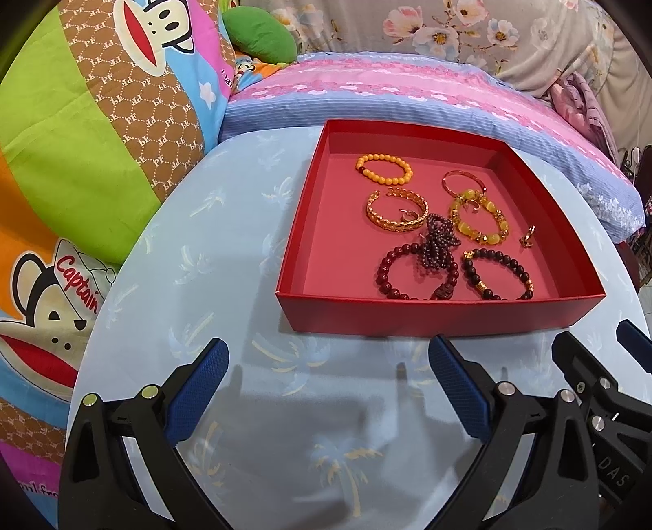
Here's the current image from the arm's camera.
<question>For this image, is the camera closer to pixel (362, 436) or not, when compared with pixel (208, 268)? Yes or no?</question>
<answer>yes</answer>
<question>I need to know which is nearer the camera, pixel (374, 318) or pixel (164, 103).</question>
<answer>pixel (374, 318)</answer>
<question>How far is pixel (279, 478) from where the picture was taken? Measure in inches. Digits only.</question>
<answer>4.1</answer>
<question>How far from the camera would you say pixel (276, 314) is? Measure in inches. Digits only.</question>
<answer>6.8</answer>
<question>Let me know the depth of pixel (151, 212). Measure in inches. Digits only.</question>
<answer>10.5</answer>
